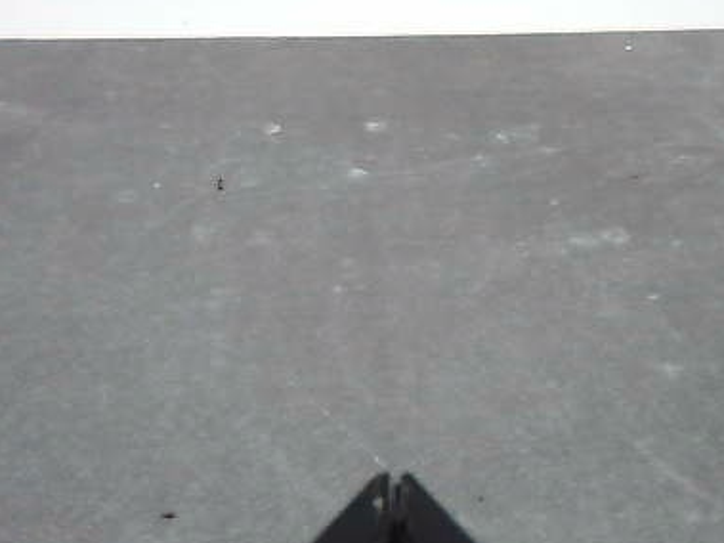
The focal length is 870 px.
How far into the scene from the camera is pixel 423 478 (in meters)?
0.28

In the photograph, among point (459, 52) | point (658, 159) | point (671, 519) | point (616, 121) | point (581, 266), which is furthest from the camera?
point (459, 52)

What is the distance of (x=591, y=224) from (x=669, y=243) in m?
0.04

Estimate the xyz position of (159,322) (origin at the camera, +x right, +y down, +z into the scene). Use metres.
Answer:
(-0.085, 0.021, 0.366)

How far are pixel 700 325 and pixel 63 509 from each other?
0.26 metres

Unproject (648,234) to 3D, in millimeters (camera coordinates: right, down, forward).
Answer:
(143, -19, 431)

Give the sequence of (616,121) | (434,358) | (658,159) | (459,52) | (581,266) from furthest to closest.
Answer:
(459,52)
(616,121)
(658,159)
(581,266)
(434,358)

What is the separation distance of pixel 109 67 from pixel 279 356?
382mm

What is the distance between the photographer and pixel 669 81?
2.043ft

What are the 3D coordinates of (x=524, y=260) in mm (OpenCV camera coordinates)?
(77, -5, 409)

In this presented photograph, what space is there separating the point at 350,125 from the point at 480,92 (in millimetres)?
105

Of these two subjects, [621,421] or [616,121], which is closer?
[621,421]

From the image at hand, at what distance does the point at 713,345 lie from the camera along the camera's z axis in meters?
0.35

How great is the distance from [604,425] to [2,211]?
31.9 cm

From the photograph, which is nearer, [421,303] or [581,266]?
[421,303]

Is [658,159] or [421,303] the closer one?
[421,303]

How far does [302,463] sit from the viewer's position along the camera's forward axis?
11.46 inches

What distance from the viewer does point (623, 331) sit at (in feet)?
1.17

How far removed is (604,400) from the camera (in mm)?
319

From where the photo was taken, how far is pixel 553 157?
0.51 meters

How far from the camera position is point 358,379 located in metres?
0.33

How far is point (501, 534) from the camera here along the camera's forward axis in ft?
0.86

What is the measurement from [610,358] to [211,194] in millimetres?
235
